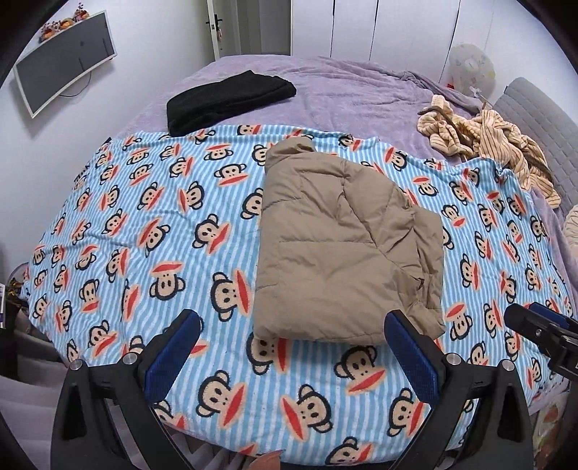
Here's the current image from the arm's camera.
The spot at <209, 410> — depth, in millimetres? About 237 mm
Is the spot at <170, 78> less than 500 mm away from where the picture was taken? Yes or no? No
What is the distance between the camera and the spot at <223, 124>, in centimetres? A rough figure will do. About 61 cm
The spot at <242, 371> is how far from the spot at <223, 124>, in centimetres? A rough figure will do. About 67 cm
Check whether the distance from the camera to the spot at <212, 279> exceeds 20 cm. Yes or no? Yes
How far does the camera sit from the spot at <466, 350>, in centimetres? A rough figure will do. About 30 cm
